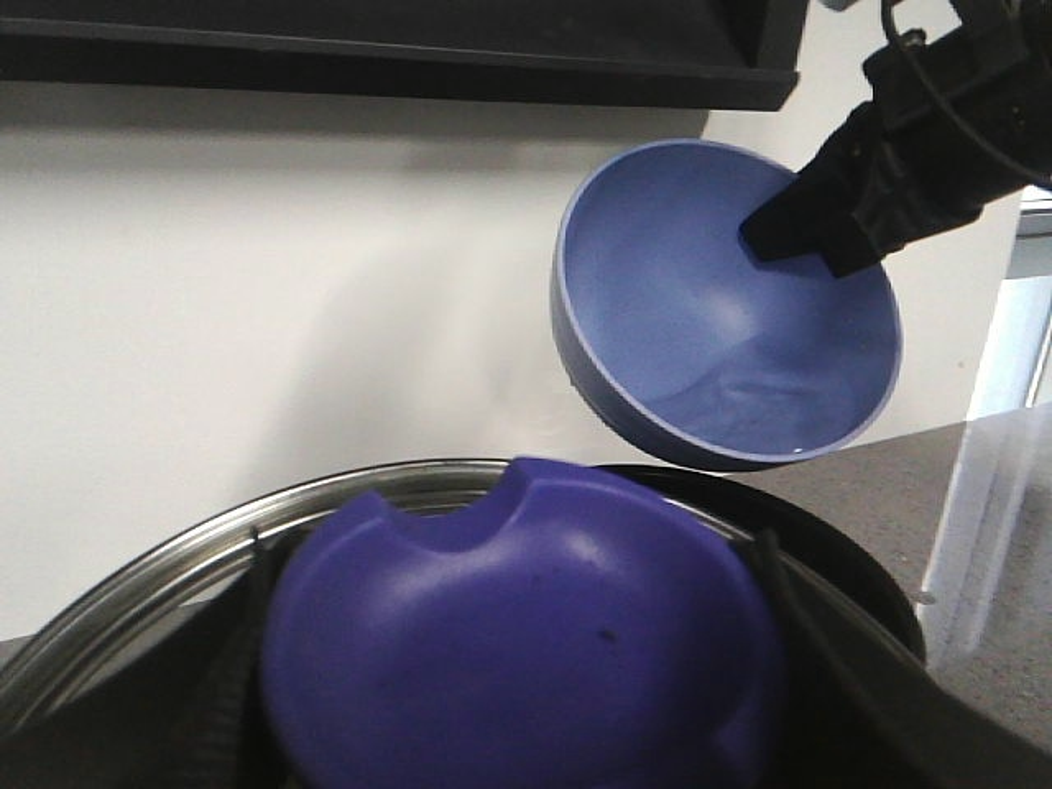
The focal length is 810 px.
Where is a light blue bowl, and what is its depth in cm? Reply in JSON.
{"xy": [725, 360], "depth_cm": 36.8}
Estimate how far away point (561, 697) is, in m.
0.084
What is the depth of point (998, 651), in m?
0.492
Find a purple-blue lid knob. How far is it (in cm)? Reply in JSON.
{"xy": [561, 633], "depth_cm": 8.8}
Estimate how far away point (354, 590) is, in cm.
8.6
